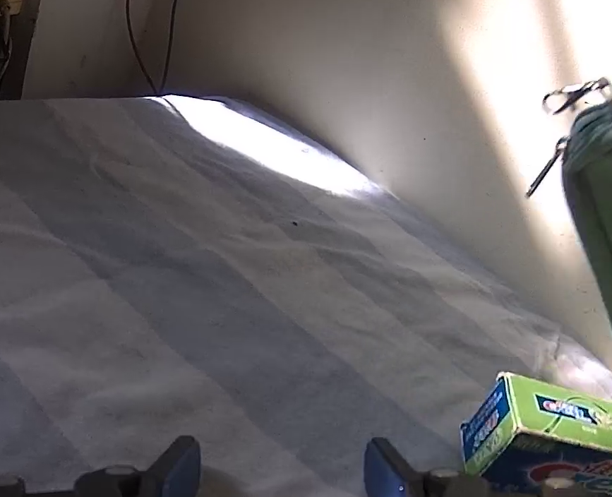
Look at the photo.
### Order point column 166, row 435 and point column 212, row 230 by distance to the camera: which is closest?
point column 166, row 435

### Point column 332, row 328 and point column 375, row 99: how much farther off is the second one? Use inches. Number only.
7.9

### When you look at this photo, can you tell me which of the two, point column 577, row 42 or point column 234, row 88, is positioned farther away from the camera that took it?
point column 234, row 88

